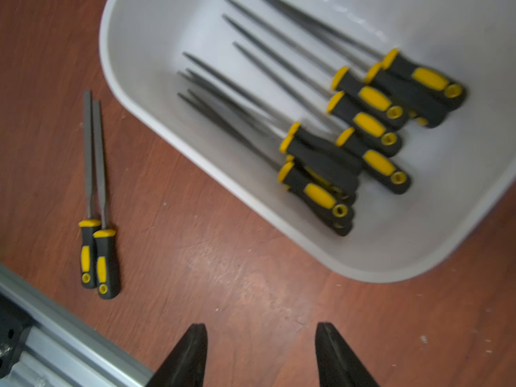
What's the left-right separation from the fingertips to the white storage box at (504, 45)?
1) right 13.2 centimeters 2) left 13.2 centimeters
1
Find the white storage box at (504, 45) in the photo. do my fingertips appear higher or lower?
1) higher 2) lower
2
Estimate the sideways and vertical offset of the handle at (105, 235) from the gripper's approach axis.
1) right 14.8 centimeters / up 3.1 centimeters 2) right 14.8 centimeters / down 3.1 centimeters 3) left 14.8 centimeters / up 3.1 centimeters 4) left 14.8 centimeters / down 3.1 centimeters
4
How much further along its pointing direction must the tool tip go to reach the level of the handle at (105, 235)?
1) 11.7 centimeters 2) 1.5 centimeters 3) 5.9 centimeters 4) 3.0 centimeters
1
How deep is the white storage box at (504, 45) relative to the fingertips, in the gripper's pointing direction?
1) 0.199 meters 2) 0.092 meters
2
